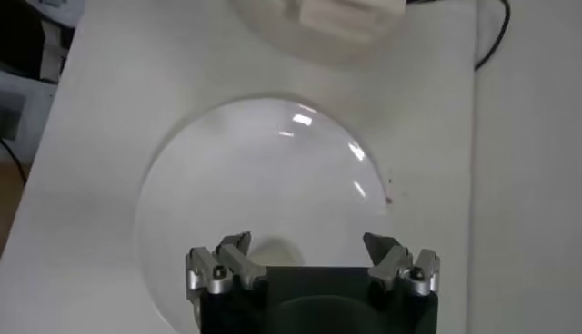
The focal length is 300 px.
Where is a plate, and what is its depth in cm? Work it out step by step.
Pixel: (227, 181)
Endpoints: (138, 246), (371, 156)
Size in the image = sqrt((371 - 138)^2 + (246 - 156)^2) = 250 px
Actual size ≈ 31.9 cm
Depth = focal length * actual size / size in the image = 300 * 31.9 / 250 = 38.3 cm
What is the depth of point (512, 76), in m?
0.46
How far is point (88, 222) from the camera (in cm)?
33.6
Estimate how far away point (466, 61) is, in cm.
51.4
